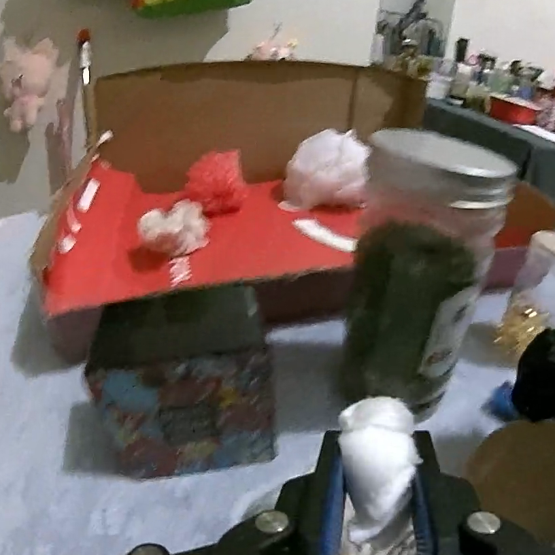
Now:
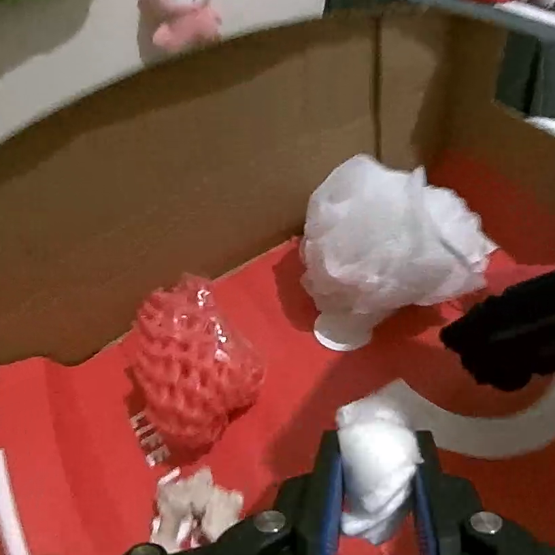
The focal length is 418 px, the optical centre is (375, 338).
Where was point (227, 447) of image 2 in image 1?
[216, 226]
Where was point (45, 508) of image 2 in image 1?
[105, 207]
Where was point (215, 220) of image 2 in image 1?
[250, 148]
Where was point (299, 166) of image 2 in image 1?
[301, 137]
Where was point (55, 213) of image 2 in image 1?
[181, 107]
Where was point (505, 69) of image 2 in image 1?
hidden
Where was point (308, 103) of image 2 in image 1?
[313, 104]
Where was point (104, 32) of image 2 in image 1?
hidden
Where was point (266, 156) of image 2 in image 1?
[285, 125]
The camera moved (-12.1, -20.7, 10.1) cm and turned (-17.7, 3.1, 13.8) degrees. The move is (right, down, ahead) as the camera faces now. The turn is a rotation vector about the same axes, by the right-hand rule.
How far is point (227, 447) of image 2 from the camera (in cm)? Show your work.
Match in image 1: (216, 226)
Lens distortion: too large to triangulate
Depth by eye ~ 18.3 cm
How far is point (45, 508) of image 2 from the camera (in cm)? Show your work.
Match in image 1: (105, 207)
Lens distortion: too large to triangulate
Depth by eye ~ 13.2 cm
